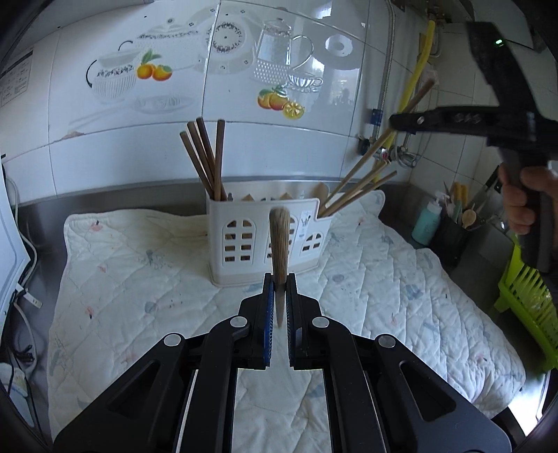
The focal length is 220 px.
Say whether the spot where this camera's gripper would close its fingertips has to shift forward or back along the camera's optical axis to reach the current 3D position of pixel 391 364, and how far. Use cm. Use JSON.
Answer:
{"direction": "back", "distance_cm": 7.8}

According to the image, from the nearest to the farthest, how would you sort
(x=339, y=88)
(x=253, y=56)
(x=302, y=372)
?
(x=302, y=372), (x=253, y=56), (x=339, y=88)

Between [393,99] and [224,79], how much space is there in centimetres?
43.9

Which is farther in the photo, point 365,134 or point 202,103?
point 365,134

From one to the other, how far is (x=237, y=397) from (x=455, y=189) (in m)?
0.713

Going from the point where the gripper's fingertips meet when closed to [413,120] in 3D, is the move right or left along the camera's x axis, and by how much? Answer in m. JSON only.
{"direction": "right", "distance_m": 0.125}

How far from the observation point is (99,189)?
0.291m

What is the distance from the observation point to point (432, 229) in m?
0.503

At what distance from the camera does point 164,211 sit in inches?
14.04

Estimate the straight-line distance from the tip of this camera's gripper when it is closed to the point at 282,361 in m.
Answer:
0.156

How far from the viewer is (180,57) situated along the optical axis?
0.810ft

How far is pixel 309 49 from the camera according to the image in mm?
317

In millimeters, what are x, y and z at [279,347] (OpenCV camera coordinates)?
(-3, 151, 237)

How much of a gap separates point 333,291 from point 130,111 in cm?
46.3

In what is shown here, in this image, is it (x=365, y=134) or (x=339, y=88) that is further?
(x=365, y=134)

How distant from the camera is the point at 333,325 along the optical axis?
7.6cm

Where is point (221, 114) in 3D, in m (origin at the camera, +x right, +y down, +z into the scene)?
(-0.106, -0.197, 0.336)

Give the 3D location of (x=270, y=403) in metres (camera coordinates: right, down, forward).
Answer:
(-0.012, 0.190, 0.170)

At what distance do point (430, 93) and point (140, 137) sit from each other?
2.673 ft

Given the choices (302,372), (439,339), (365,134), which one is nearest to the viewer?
(302,372)

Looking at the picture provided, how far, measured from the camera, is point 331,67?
35.4cm

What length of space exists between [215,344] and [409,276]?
17.11 inches

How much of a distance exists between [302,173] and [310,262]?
8.12 inches

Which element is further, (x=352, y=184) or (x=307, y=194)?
(x=352, y=184)

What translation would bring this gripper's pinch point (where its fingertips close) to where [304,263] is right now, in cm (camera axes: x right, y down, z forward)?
(4.0, 3.0, 23.2)

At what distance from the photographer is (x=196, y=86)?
0.289 m

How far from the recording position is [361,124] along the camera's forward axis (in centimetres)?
45.9
